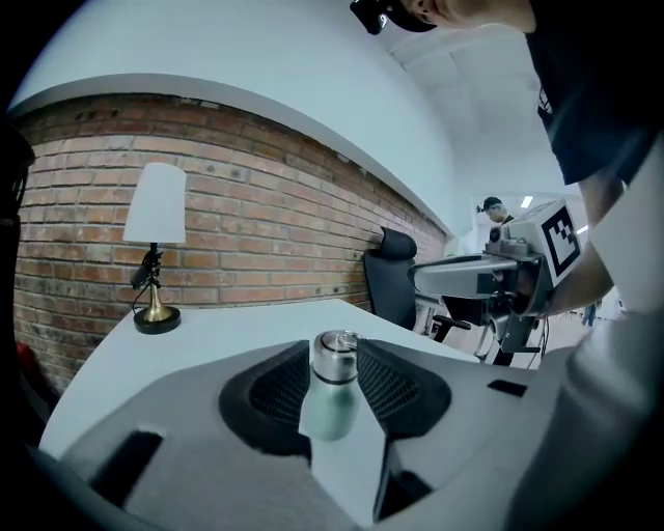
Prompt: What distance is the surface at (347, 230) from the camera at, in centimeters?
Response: Approximately 76.3 cm.

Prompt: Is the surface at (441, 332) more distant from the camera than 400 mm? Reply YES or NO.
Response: YES

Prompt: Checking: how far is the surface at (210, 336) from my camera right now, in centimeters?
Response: Depth: 29.0 cm.

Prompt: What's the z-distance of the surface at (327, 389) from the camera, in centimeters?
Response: I'd estimate 12.7 cm.

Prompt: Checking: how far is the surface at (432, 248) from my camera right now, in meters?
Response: It's 1.627 m away.

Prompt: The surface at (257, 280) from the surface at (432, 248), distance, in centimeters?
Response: I'd say 179.4 cm.

